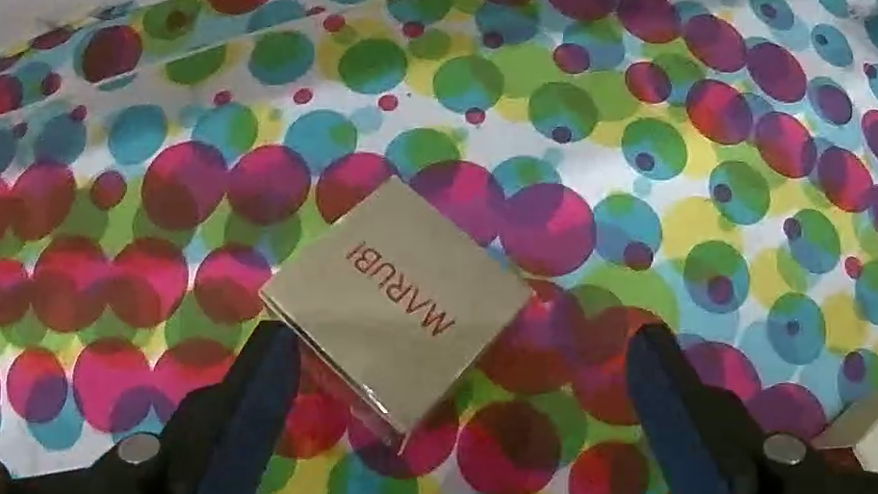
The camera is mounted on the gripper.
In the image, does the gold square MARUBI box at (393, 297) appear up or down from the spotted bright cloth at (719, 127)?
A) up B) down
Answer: B
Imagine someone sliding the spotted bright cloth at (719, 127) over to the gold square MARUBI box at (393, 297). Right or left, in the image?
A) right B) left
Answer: B
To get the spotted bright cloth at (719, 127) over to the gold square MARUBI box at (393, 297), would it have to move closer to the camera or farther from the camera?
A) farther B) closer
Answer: B
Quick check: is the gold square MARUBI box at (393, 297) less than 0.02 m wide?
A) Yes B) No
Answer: B
